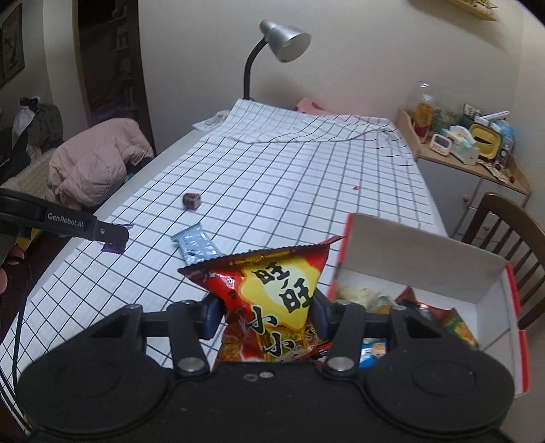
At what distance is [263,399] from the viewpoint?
0.046 m

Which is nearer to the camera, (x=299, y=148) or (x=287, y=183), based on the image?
(x=287, y=183)

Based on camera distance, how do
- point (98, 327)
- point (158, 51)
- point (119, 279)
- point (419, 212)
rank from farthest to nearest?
1. point (158, 51)
2. point (419, 212)
3. point (119, 279)
4. point (98, 327)

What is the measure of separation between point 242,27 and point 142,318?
1.169 m

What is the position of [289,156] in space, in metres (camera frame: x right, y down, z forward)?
(0.060, -0.211, 0.681)

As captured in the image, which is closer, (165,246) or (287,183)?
(165,246)

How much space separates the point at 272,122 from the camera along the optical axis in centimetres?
86.6

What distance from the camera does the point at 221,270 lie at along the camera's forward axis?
12.1 cm

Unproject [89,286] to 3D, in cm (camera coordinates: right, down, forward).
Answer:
(-30.6, 9.2, 35.2)

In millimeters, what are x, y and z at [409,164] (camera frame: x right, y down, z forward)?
(434, -209, 673)

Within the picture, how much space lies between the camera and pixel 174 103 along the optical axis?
3.699 ft

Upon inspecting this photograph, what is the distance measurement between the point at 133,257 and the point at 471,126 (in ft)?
3.833

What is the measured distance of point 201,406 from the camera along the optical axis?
0.043m

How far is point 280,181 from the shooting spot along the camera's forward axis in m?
0.586

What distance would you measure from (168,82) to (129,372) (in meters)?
1.362

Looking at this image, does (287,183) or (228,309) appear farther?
(287,183)

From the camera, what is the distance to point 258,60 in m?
0.914

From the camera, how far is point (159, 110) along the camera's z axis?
45.98 inches

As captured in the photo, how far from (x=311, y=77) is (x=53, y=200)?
4.220 feet

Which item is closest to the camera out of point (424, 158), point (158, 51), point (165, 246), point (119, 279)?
point (119, 279)

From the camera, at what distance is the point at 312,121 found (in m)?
0.855

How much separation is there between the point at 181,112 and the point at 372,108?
0.927 metres

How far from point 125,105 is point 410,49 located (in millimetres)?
3294
